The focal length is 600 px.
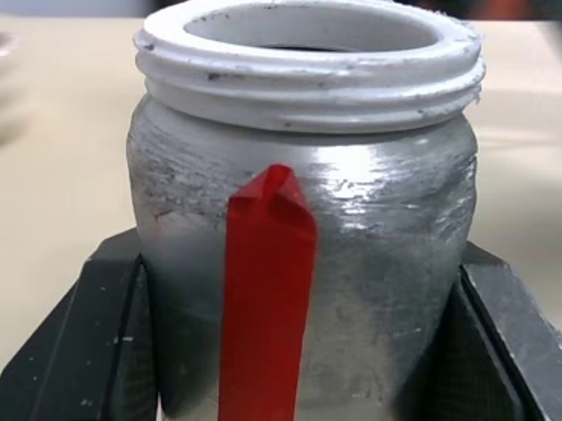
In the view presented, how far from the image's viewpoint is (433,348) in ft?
0.249

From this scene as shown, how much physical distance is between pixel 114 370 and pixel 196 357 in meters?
0.013

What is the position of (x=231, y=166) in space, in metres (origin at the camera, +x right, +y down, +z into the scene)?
(-0.005, -0.005, 0.062)

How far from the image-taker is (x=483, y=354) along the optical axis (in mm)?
67

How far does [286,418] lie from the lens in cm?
6.9

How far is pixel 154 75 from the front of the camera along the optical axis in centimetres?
6.5

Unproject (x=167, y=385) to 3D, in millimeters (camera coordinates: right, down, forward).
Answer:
(-15, 23, 78)

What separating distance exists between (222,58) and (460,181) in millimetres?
30

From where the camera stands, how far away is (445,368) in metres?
0.076

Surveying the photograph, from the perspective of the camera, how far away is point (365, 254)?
2.48 inches

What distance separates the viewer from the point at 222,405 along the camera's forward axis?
68 mm

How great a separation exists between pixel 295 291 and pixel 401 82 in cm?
2.4

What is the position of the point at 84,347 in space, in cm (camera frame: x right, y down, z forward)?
(-2.1, 1.5, 6.3)

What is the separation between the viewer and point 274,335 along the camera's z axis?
6.4cm

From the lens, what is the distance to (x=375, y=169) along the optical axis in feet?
0.205

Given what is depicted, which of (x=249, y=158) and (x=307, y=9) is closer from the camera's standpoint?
(x=249, y=158)

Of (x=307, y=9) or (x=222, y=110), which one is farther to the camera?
(x=307, y=9)

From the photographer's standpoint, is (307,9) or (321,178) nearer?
(321,178)

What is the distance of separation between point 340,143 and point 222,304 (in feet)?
0.073

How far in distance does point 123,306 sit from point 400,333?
0.105ft
